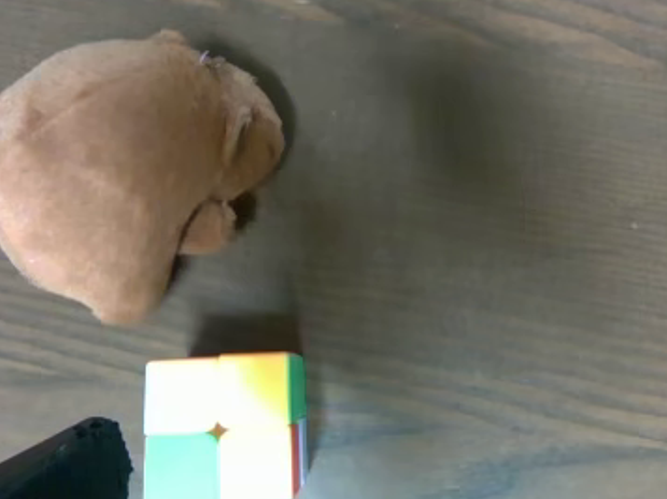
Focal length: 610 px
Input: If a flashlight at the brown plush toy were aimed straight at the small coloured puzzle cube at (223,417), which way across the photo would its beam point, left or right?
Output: right
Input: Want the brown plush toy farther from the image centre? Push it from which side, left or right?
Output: right
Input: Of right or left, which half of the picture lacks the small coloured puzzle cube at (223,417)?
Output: right
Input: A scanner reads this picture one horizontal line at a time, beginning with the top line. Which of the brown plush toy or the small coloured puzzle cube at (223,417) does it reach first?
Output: the brown plush toy
